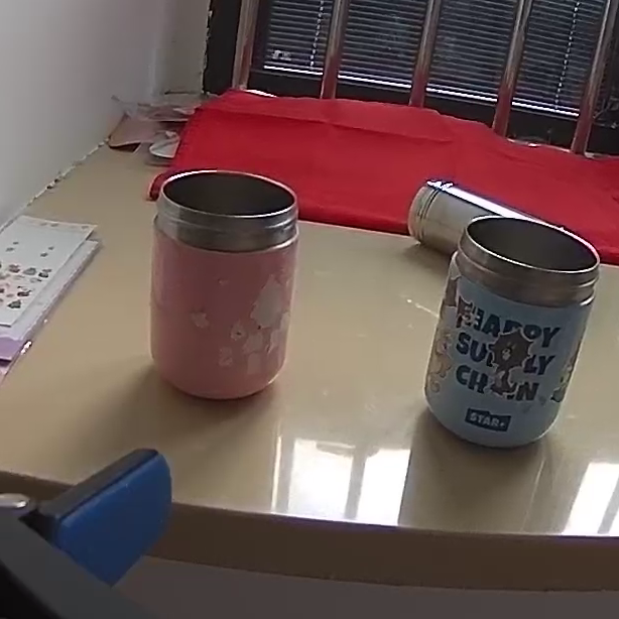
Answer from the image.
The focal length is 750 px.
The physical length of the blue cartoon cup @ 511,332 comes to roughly 0.14 m.
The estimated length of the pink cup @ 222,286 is 0.13 m.
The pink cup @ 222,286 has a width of 0.08 m.
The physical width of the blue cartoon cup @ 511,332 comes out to 0.08 m.
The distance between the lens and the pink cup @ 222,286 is 0.38 m.
